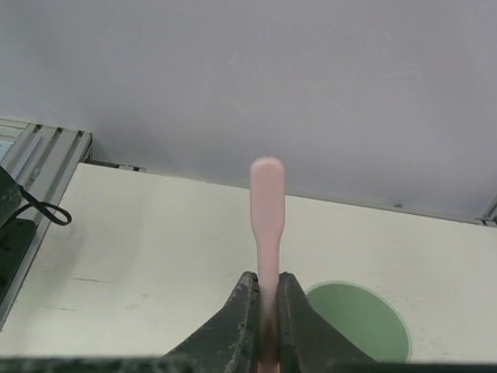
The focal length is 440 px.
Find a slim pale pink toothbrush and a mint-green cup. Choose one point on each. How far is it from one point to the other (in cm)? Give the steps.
Slim pale pink toothbrush: at (266, 171), depth ≈ 12.0 cm
Mint-green cup: at (354, 310), depth ≈ 34.3 cm
Offset in the image plane ≈ 10.1 cm
Depth offset = 34.3 − 12.0 = 22.3 cm
Straight-line distance = √(offset in the image plane² + depth offset²) = √(10.1² + 22.3²) = 24.5 cm
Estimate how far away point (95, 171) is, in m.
0.607
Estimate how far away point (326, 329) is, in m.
0.095
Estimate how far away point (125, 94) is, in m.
0.631
